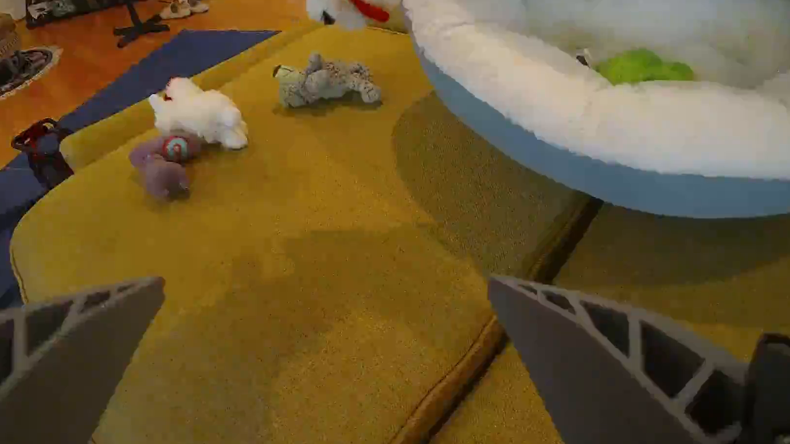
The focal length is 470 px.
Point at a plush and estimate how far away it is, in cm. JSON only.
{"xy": [327, 80], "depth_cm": 60.7}
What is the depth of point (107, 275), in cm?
48.1
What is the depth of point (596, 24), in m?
0.487
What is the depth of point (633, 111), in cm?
32.3
